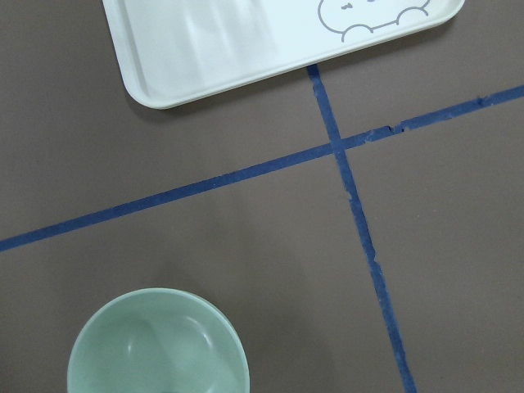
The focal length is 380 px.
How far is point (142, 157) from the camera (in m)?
0.346
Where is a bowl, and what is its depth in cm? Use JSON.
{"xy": [157, 340], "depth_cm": 32.4}
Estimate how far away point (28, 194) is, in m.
0.350
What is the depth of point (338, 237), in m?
0.331
